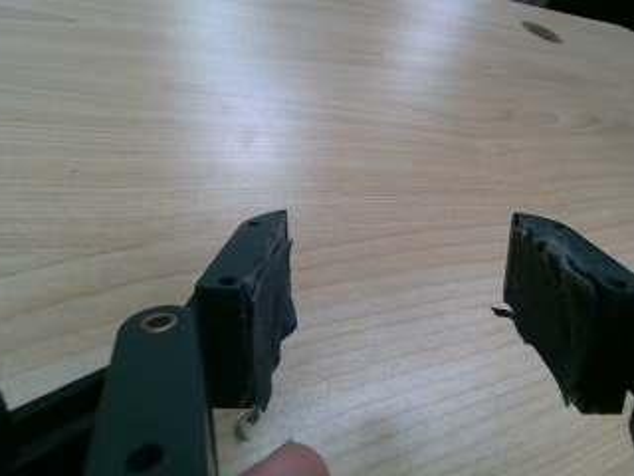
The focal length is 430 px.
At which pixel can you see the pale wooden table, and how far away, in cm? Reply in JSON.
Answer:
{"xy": [333, 119], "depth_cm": 21.5}

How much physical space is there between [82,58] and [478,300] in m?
0.197

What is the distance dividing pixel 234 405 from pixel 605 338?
0.064m

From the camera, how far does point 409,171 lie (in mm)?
201

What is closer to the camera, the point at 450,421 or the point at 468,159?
the point at 450,421

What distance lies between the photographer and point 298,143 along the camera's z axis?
19.4cm

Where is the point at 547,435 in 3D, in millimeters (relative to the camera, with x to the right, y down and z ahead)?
(71, 61, 125)

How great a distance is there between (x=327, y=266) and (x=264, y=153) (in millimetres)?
62

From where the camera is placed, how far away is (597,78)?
0.379 m

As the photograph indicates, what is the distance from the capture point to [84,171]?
0.154m

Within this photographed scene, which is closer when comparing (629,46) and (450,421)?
(450,421)

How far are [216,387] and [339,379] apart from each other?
55 millimetres

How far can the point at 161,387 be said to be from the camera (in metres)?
0.056

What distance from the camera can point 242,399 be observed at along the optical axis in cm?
7.6

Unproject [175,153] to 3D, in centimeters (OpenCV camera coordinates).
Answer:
(-5.4, -3.2, 17.1)

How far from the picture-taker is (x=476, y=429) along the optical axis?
0.122 meters

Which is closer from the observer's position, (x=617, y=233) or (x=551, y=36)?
(x=617, y=233)

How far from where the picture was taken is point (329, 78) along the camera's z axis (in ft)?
0.800
